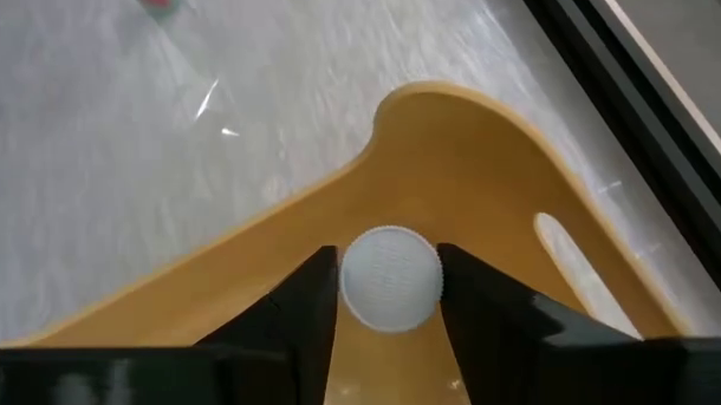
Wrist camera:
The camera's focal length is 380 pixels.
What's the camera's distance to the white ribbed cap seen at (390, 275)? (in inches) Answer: Approx. 3.7 inches.
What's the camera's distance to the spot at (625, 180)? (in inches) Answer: Approx. 6.1 inches.
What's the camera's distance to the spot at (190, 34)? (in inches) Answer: Approx. 7.4 inches.
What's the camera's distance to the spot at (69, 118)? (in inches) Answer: Approx. 7.2 inches.
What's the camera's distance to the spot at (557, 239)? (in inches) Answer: Approx. 5.9 inches.
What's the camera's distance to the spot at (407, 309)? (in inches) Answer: Approx. 3.6 inches.
